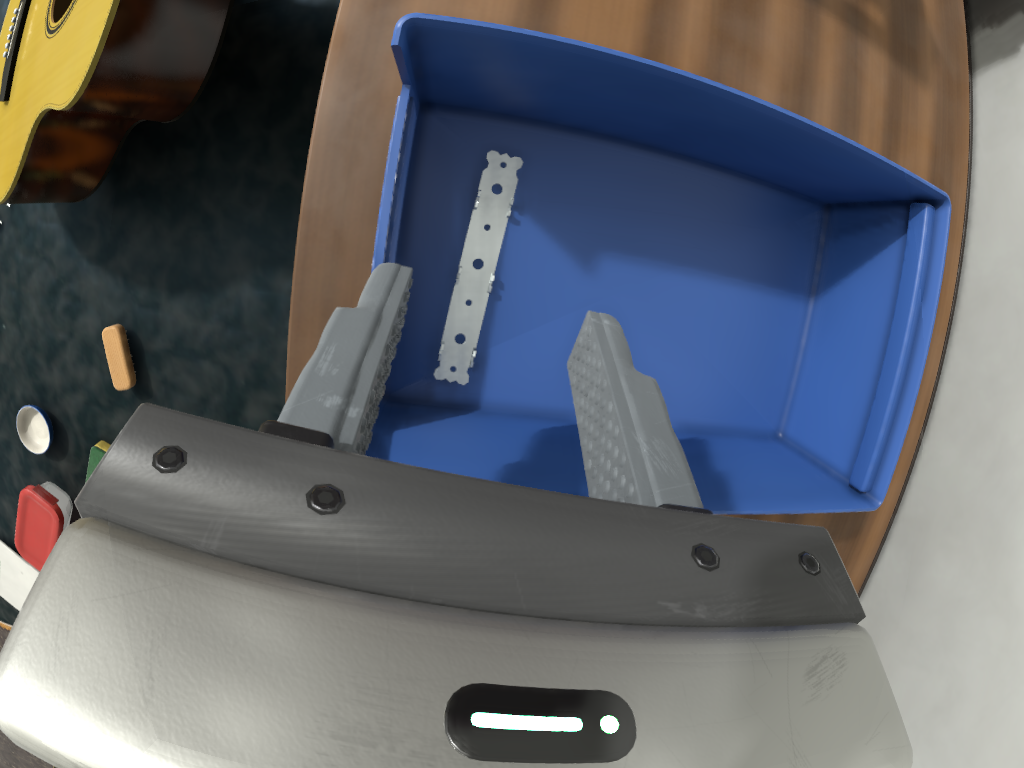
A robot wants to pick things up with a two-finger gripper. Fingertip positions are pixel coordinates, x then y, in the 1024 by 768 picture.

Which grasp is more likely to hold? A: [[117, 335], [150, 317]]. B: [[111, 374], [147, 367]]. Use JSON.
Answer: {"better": "B", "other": "finger_hits_object"}

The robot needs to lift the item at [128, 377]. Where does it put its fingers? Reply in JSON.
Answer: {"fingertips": [[102, 345], [144, 342]]}

